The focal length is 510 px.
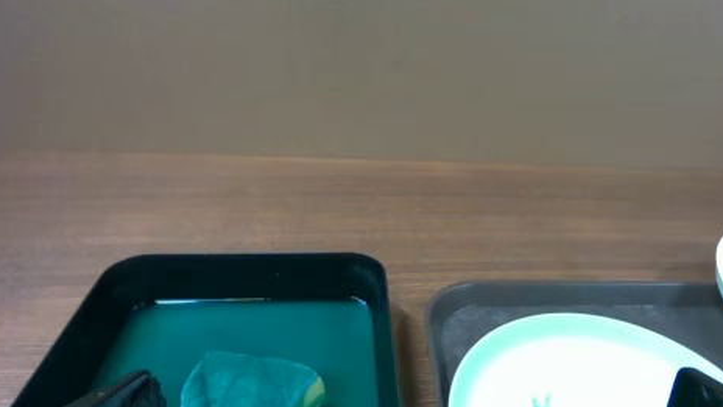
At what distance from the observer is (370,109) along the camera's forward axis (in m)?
0.595

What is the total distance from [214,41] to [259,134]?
0.367ft

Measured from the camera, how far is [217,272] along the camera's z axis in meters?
0.367

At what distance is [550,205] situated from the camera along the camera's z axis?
0.532m

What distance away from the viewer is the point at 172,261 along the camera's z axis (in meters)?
0.362

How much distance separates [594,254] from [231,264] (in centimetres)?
31.6

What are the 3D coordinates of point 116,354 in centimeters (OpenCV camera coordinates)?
(-15.4, 9.6, 33.4)

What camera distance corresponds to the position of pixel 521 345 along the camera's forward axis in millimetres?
324

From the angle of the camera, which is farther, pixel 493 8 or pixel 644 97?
pixel 644 97

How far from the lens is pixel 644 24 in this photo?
0.538 m

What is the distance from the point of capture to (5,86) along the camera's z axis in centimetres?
59.1

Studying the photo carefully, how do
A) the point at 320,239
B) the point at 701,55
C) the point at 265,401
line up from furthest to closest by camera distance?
the point at 701,55, the point at 320,239, the point at 265,401

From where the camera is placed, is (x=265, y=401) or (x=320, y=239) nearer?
(x=265, y=401)

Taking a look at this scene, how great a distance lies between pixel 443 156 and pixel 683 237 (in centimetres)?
28.2

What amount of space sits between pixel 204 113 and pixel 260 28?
0.389 ft

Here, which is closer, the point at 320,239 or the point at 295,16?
the point at 320,239

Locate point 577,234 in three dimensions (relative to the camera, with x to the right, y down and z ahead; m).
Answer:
(0.212, 0.030, 0.477)

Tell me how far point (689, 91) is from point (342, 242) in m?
0.462

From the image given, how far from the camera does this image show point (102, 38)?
56.3 cm

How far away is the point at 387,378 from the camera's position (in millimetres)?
295

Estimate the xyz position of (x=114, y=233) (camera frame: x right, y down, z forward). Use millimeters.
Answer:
(-216, 27, 471)

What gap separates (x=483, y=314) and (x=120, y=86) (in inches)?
18.34

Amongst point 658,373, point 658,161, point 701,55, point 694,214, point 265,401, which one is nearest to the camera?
point 265,401
